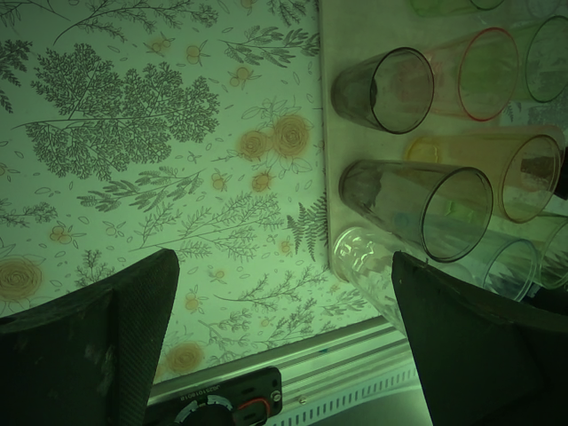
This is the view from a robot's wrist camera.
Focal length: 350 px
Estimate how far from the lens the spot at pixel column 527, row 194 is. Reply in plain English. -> Depth: 331 mm.
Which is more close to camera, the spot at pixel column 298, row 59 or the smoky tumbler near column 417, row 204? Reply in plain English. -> The smoky tumbler near column 417, row 204 is closer.
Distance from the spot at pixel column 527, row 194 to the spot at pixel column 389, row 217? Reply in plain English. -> Just about 142 mm.
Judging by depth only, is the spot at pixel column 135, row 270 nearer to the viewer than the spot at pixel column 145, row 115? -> yes
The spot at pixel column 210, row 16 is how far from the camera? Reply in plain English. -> 301 mm, roughly.
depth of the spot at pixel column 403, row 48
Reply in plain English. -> That's 294 mm.
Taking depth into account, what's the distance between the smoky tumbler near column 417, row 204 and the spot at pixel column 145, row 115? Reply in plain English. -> My estimate is 241 mm.
